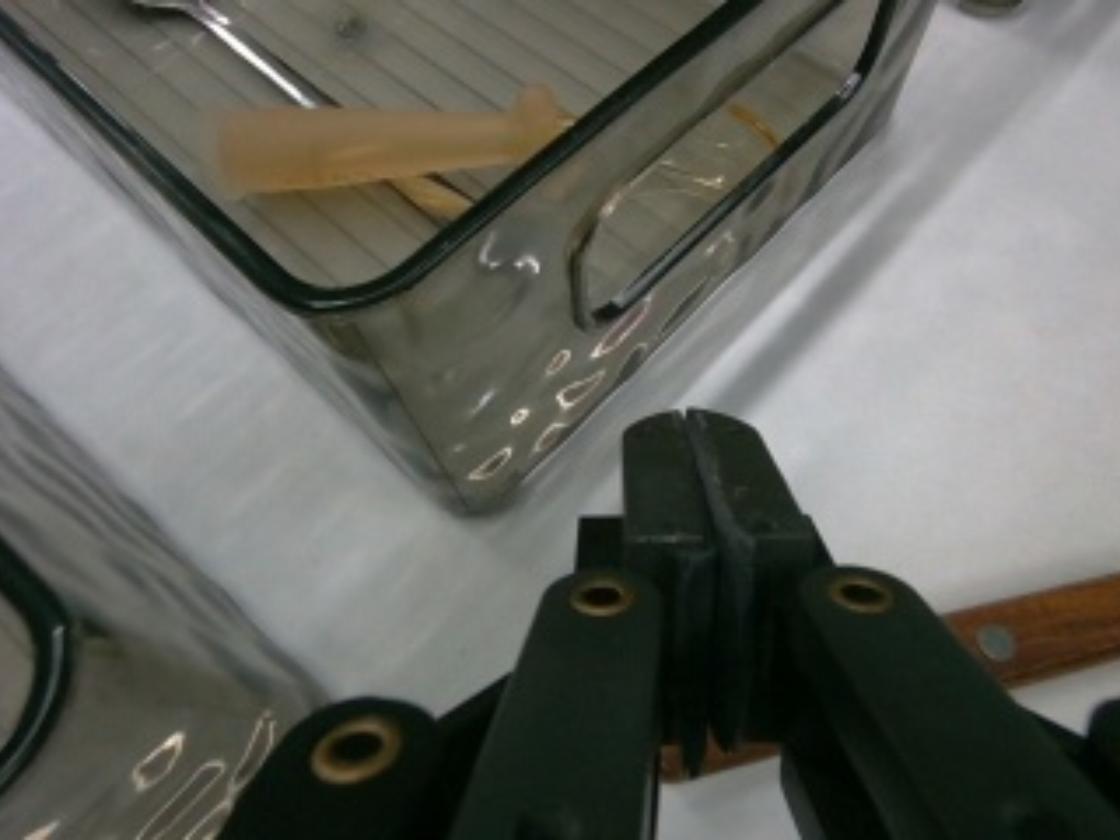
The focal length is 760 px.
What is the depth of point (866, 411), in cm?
15.8
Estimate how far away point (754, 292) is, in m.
0.171
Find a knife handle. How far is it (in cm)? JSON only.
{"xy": [1076, 621], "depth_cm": 13.0}
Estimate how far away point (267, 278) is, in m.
0.082
